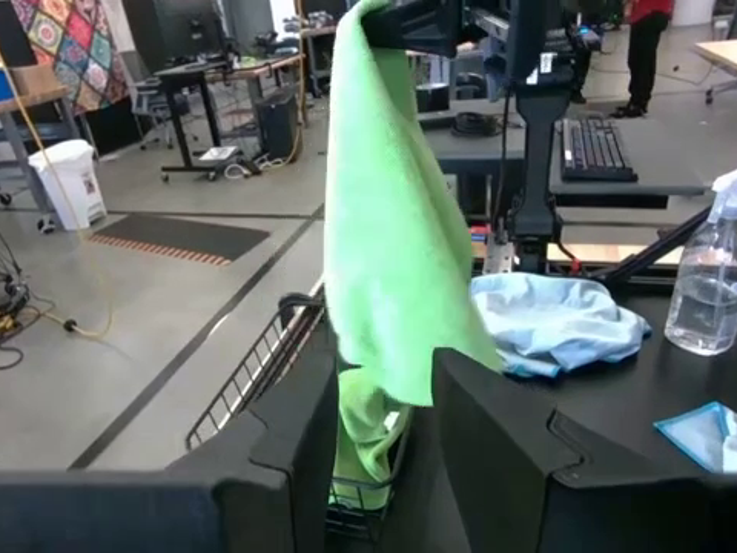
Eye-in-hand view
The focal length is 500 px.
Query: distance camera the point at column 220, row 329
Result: approximately 2.45 m
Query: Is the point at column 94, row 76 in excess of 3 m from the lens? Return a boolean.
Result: true
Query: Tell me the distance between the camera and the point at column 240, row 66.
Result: approximately 4.88 m
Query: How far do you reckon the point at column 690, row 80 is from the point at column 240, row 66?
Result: approximately 4.61 m
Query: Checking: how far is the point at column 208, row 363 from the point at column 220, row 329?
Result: approximately 0.27 m
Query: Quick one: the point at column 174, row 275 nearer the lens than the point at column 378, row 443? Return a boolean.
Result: false
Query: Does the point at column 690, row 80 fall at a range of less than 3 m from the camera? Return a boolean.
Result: false
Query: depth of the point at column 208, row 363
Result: approximately 2.21 m
